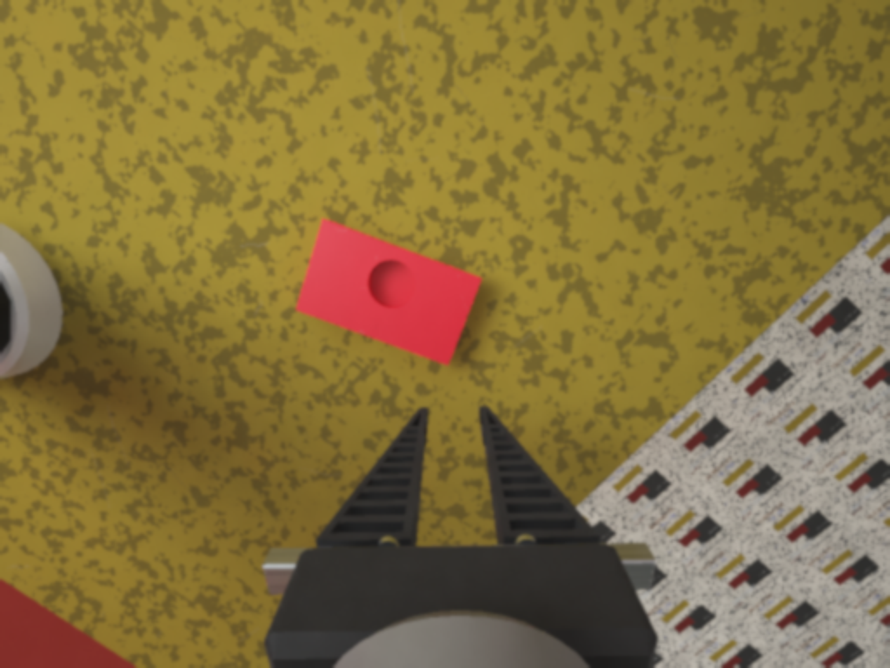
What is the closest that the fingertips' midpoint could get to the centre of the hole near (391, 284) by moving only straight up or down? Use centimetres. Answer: 6.4 centimeters
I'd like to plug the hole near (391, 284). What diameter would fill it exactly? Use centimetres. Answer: 2.4 centimeters
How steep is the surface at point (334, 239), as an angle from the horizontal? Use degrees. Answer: 0°
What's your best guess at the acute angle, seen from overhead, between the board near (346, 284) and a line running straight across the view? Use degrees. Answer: 20°
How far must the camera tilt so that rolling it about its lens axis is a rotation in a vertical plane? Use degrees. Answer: 78°
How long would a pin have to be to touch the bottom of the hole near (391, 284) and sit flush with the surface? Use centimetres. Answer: 0.7 centimeters
